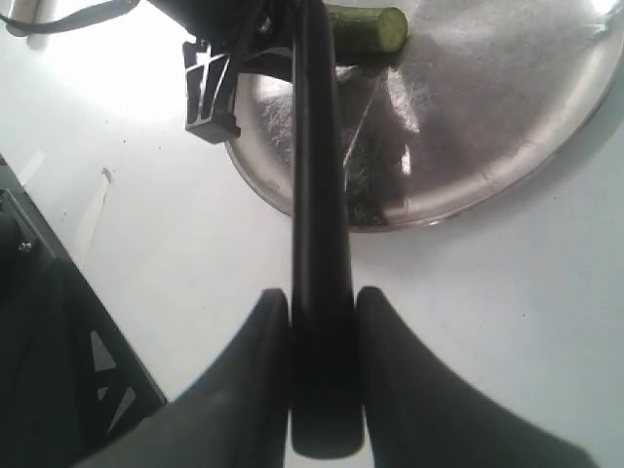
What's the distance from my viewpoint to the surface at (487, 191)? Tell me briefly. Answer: In camera coordinates, the surface at (487, 191) has a depth of 0.256 m.
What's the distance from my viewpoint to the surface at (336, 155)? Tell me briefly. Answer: In camera coordinates, the surface at (336, 155) has a depth of 0.128 m.
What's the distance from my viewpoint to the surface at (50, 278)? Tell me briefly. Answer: In camera coordinates, the surface at (50, 278) has a depth of 0.392 m.
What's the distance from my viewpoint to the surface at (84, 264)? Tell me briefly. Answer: In camera coordinates, the surface at (84, 264) has a depth of 0.391 m.
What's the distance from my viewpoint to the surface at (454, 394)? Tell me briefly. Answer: In camera coordinates, the surface at (454, 394) has a depth of 0.071 m.
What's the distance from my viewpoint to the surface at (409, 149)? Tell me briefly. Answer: In camera coordinates, the surface at (409, 149) has a depth of 0.288 m.
